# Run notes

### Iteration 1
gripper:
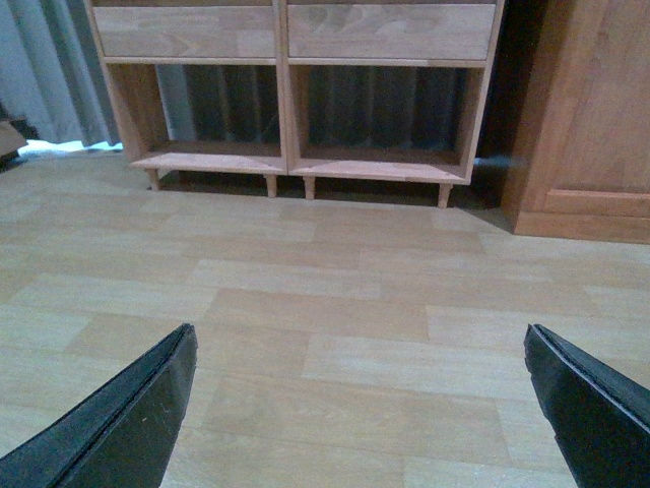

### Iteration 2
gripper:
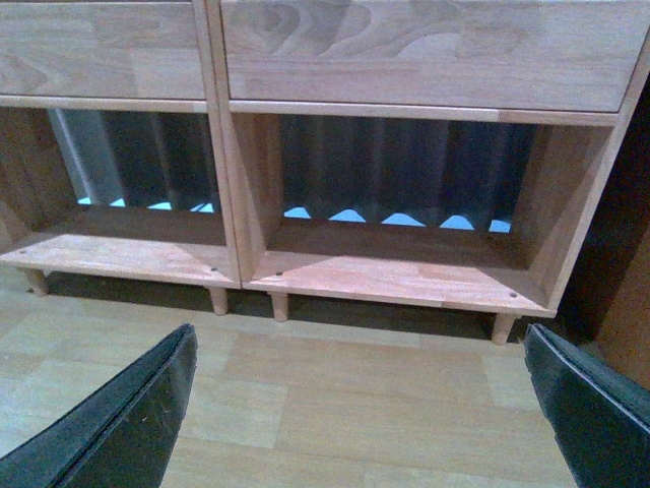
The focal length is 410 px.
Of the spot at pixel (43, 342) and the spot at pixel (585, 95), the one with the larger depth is the spot at pixel (43, 342).
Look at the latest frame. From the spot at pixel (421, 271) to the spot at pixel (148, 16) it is 65 cm.
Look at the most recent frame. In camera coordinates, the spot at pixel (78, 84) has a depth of 62 cm.
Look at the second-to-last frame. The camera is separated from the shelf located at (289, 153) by 134 cm.
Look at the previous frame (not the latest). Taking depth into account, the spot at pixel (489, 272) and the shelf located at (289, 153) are 73 cm apart.
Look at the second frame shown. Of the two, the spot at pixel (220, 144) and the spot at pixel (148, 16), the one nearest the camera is the spot at pixel (148, 16).
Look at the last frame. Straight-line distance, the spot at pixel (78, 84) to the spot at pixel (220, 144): 23 cm.
